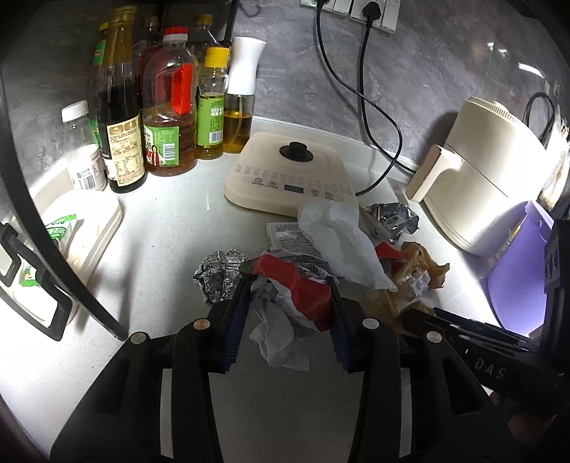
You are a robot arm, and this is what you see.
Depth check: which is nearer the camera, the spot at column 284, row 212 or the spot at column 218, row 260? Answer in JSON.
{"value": "spot at column 218, row 260"}
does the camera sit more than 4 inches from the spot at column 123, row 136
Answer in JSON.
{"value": true}
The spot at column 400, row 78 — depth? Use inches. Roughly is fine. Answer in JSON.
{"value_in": 12}
